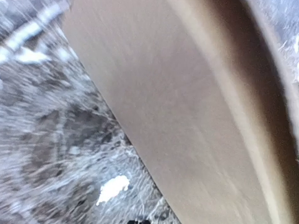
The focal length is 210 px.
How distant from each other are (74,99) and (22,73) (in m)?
0.037

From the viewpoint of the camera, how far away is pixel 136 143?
13.3cm

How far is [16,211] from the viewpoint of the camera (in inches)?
3.96

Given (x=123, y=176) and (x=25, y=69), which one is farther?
(x=123, y=176)

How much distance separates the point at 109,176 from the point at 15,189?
60 millimetres

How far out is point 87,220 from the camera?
12.1cm

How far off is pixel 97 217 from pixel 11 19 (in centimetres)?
14.3

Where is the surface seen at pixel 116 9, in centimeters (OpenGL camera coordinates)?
(-1.2, 3.9, -7.4)

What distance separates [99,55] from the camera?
104 millimetres

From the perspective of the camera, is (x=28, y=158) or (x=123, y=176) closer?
(x=28, y=158)

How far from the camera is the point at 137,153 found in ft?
0.454

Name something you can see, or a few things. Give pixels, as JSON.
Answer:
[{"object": "paper box", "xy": [204, 122]}]

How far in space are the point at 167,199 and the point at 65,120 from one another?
88 millimetres

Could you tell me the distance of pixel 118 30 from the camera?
0.080 metres

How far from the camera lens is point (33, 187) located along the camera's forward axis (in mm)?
108

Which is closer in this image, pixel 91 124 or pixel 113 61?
pixel 113 61

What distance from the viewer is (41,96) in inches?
4.57

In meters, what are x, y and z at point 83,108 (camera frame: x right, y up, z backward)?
(-0.041, 0.003, -0.128)
